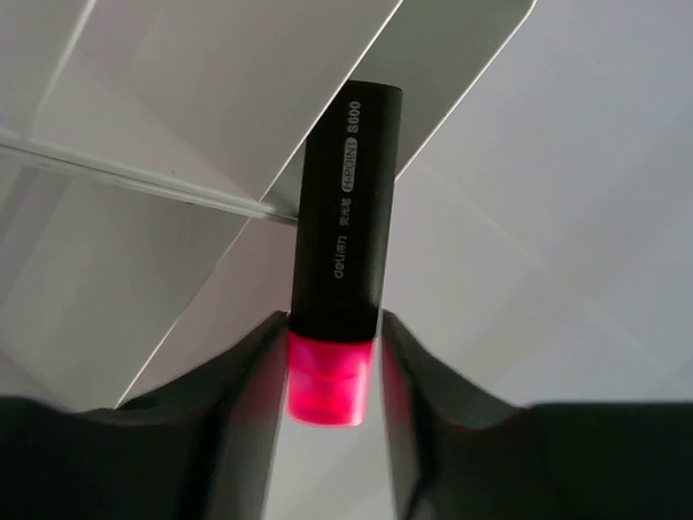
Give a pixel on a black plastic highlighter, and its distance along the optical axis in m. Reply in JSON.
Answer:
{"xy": [343, 237], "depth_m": 0.128}

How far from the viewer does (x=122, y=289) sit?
13.2 centimetres

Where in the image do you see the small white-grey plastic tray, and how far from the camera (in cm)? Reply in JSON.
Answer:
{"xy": [202, 89], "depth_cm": 11.3}

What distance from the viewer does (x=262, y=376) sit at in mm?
117

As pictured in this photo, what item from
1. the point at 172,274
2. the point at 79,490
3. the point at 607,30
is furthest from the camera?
the point at 607,30

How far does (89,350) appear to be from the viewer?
0.458 feet

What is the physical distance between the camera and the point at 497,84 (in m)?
0.474

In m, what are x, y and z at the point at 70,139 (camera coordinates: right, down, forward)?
(-0.048, -0.021, 0.079)

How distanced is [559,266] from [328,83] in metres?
0.468

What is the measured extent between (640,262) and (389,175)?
1.547 ft

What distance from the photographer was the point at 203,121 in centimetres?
11.4

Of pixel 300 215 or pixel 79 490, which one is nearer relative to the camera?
pixel 79 490

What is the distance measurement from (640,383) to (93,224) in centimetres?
58.7

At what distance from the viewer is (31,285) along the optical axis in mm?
138

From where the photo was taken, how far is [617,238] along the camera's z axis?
1.581 ft

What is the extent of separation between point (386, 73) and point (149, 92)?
74 mm

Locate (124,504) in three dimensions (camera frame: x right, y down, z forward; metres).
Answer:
(-0.027, 0.029, 0.053)

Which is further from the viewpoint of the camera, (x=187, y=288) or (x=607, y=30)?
(x=607, y=30)

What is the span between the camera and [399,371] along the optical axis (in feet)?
0.342
